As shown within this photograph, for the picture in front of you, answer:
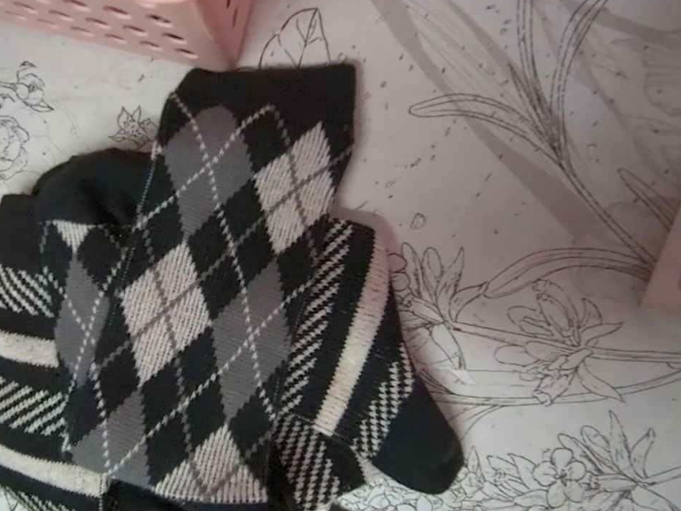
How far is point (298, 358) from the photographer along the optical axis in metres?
0.191

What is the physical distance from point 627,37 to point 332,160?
0.122 metres

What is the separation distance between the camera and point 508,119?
0.700 ft

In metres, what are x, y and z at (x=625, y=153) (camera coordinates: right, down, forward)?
(0.107, -0.037, 0.216)

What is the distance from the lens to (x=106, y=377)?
0.550 feet

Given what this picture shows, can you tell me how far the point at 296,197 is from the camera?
7.73 inches

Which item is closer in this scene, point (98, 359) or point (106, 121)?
point (98, 359)

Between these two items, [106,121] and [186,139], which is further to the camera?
[106,121]

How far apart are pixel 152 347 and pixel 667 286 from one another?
0.625ft

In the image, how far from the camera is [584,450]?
216 millimetres

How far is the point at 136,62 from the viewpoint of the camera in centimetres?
20.6

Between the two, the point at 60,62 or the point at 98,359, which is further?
the point at 60,62

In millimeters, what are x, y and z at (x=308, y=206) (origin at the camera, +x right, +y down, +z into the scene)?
(-15, -18, 198)

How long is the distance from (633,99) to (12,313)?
262 mm

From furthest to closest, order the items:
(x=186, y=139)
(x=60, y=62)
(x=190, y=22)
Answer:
(x=60, y=62), (x=186, y=139), (x=190, y=22)

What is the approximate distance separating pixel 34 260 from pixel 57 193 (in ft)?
0.098

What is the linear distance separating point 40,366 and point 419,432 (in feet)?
0.501

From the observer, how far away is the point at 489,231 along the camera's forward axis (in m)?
0.213

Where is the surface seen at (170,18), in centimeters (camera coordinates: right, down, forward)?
(-5.4, -7.0, 14.7)

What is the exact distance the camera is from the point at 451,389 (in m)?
0.213

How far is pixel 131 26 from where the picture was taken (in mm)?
168

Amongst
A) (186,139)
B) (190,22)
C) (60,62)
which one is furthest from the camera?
(60,62)

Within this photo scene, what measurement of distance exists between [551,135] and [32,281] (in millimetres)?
218
